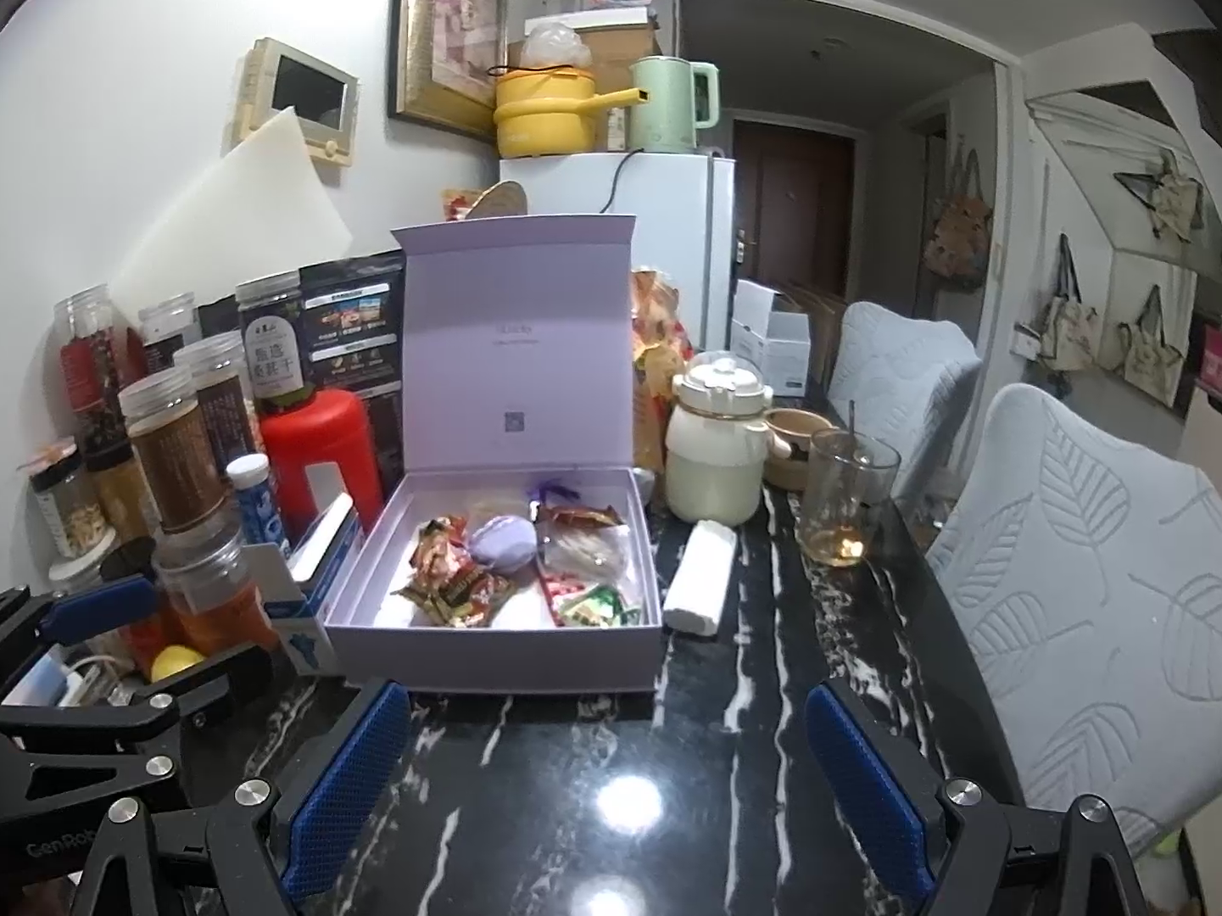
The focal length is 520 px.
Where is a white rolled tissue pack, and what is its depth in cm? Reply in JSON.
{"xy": [702, 577], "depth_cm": 41.3}
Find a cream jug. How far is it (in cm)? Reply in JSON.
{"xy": [717, 454], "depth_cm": 45.2}
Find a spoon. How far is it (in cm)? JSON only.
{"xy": [851, 419], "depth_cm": 45.4}
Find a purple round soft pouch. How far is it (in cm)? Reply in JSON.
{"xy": [501, 539], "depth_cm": 41.6}
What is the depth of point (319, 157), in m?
0.49
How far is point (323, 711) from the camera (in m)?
0.31
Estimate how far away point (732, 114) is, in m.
2.75
